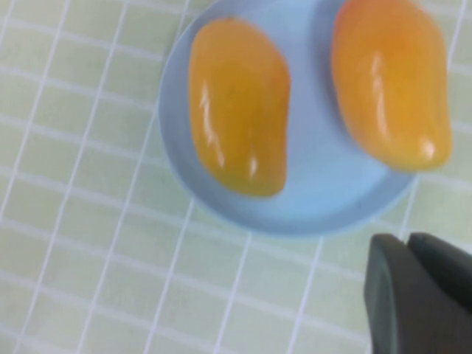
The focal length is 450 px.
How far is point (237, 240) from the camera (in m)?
0.323
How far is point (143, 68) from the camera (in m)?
0.347
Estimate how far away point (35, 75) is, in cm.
36.2
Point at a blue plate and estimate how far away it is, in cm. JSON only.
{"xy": [318, 184], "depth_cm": 31.7}
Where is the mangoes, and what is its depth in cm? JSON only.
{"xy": [238, 103], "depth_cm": 26.6}
